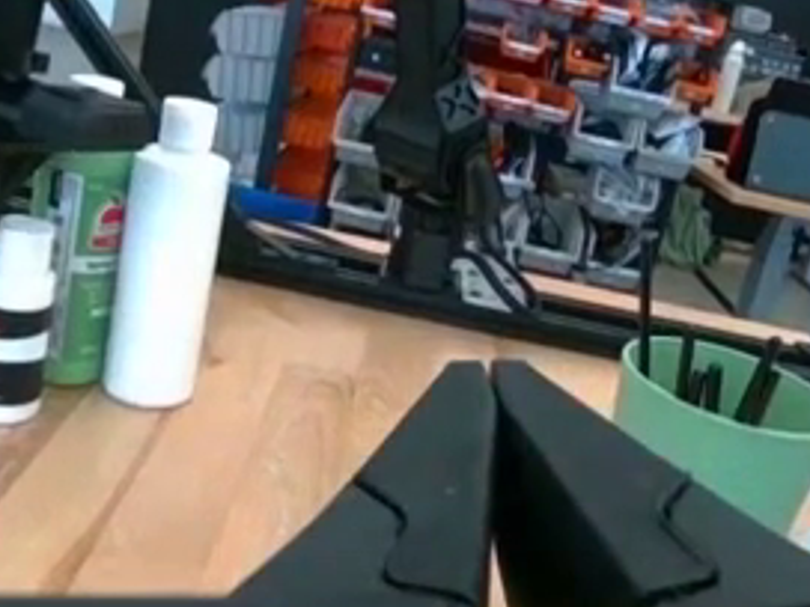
How wide do my fingers need to spread to hold the taller white bottle at (x=165, y=245)?
Answer: My estimate is 46 millimeters.
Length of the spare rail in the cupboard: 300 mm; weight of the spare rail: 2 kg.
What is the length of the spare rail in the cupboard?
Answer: The spare rail in the cupboard is 300 mm long.
Give me a length estimate for the taller white bottle at (x=165, y=245).
Answer: around 163 millimeters
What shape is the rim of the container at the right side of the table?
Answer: Round
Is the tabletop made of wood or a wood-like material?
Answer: Yes, it is
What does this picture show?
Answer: A dark gripper reaches over a wooden tabletop with bottles on the left and a green cup on the right, in front of a wall of storage bins.
